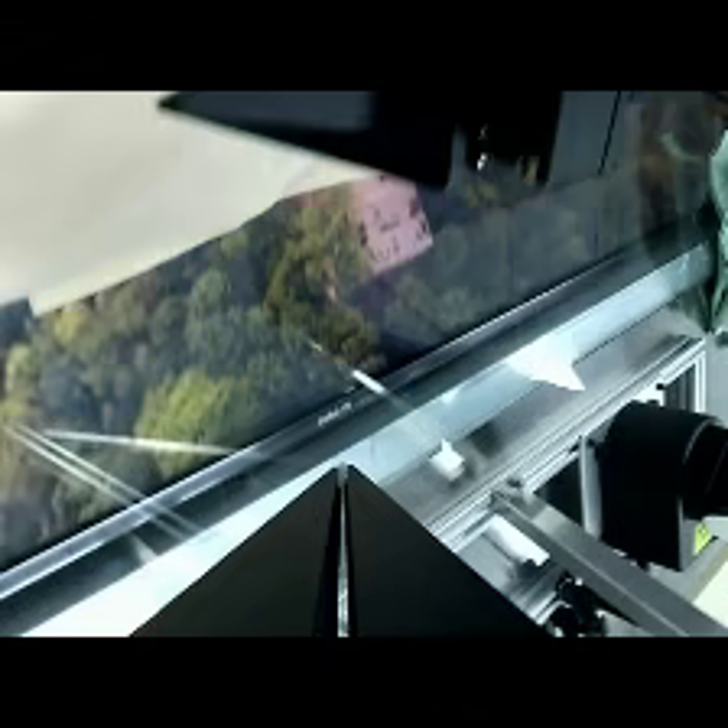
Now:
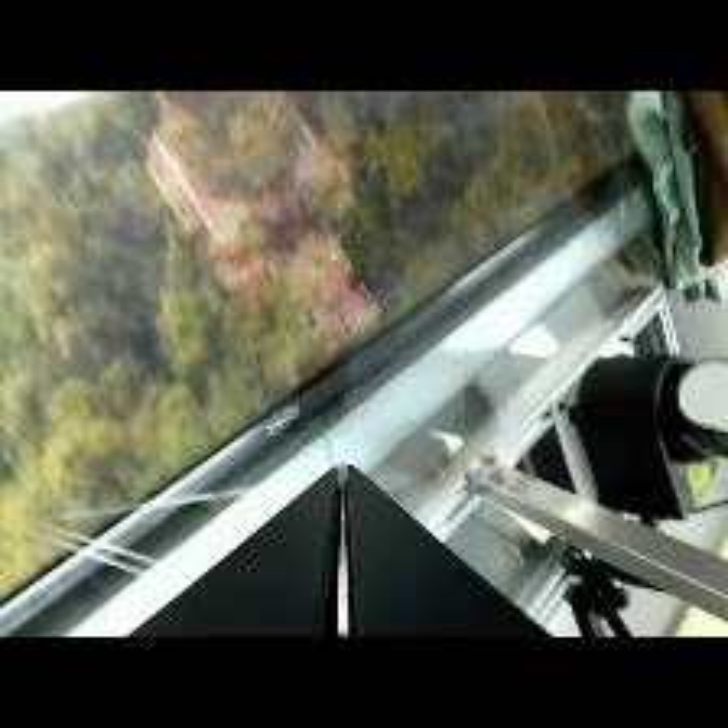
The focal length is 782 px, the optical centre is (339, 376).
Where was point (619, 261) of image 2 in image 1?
[669, 308]
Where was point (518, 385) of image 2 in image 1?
[552, 413]
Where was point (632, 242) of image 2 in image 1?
[686, 291]
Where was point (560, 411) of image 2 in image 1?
[588, 447]
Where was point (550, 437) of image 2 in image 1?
[570, 469]
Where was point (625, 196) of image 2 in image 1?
[689, 249]
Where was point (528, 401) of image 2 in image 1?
[557, 432]
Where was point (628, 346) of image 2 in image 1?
[661, 393]
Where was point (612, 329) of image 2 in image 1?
[649, 375]
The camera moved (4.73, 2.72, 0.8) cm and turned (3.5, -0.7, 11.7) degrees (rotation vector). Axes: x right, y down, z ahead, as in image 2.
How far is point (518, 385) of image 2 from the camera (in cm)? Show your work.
Match in image 1: (552, 413)
Lens distortion: small
Without the rotation = (552, 413) rotated by (-3.5, 0.7, -11.7) degrees = (571, 416)
Shift in x = 571 − 518 = 53 px
Pixels from centre = 571 − 339 = 232 px
Depth = (focal length × move right − pixels from centre × move ahead) ÷ shift = (782 × 4.73 − 232 × 0.8) ÷ 53 = (3698.86 − 185.6) ÷ 53 = 3513.26 ÷ 53 = 66.3 cm
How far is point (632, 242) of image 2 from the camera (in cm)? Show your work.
Match in image 1: (686, 291)
Lens distortion: small
Without the rotation = (686, 291) rotated by (-3.5, 0.7, -11.7) degrees = (675, 269)
Shift in x = 675 − 632 = 43 px
Pixels from centre = 675 − 339 = 336 px
Depth = (focal length × move right − pixels from centre × move ahead) ÷ shift = (782 × 4.73 − 336 × 0.8) ÷ 43 = (3698.86 − 268.8) ÷ 43 = 3430.06 ÷ 43 = 79.8 cm
